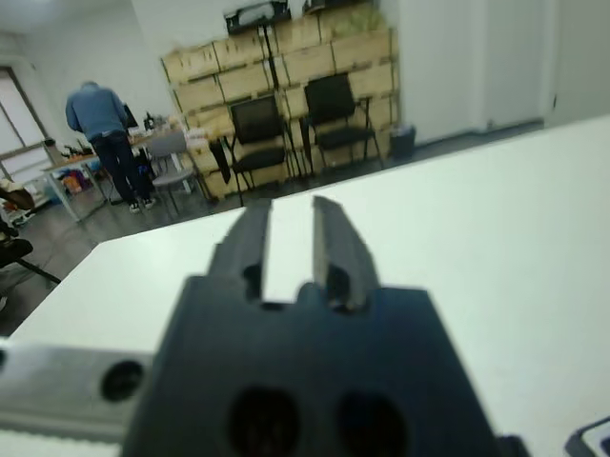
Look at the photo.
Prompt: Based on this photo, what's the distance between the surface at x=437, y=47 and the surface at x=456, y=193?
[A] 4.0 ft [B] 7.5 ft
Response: B

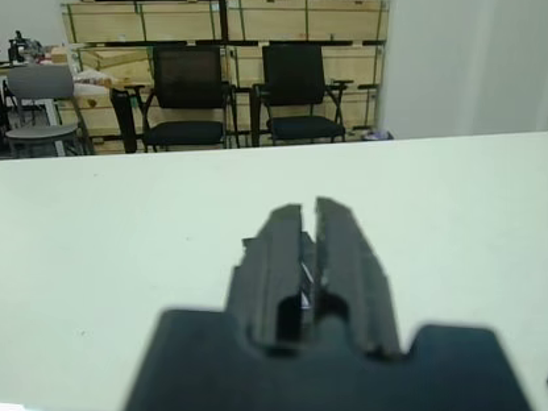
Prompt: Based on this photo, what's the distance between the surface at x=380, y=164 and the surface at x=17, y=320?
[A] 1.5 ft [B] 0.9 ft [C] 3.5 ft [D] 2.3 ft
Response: A

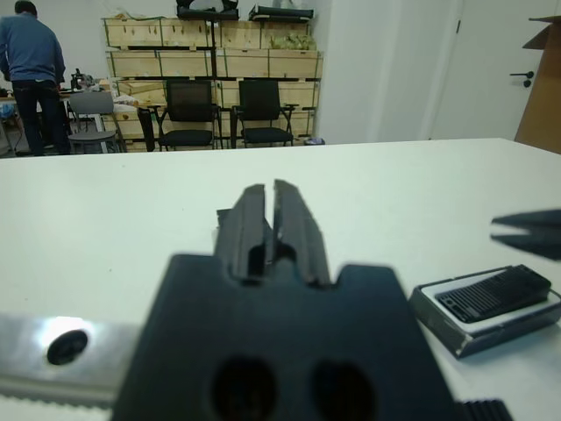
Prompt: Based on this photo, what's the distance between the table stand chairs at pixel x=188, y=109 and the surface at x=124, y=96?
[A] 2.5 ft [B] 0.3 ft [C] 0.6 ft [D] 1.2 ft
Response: A

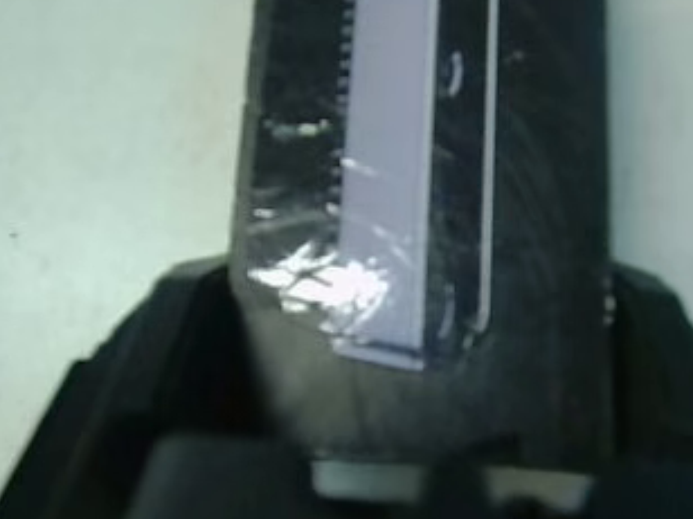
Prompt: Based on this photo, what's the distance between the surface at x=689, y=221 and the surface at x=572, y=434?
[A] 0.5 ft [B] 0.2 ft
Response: B

